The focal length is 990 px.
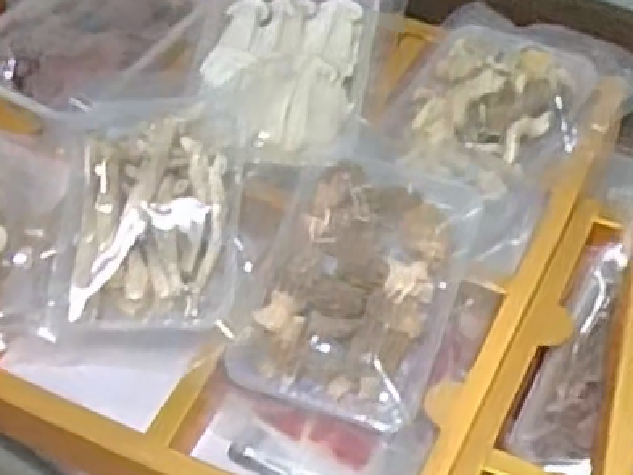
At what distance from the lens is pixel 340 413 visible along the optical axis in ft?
1.801

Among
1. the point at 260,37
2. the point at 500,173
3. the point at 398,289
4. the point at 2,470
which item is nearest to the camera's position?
the point at 398,289

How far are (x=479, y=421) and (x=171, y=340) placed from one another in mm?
181

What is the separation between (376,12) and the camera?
0.688 m

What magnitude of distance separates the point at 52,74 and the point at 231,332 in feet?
0.796

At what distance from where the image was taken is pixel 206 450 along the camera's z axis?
1.885 ft

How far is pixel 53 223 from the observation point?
60.9 centimetres

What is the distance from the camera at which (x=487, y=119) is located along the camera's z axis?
64.9 centimetres

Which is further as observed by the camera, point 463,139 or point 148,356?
point 463,139

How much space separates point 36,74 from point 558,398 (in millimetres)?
408

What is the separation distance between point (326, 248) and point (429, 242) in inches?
2.39

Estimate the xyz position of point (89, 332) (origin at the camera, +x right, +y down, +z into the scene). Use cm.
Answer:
(-13.3, 5.6, 57.8)

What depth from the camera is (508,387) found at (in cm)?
55.2

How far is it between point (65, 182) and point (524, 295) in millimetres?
290

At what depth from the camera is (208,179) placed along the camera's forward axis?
1.971 ft

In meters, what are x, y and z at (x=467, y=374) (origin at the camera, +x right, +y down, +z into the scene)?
(0.086, 0.078, 0.555)

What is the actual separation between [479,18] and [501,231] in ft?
0.632

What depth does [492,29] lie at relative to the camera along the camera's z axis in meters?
0.705

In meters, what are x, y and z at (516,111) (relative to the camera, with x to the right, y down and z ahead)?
(0.131, -0.082, 0.652)

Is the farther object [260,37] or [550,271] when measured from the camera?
[260,37]

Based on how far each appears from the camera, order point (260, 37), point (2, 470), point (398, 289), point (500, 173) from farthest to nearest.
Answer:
point (2, 470) > point (260, 37) > point (500, 173) > point (398, 289)

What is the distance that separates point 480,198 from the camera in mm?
599
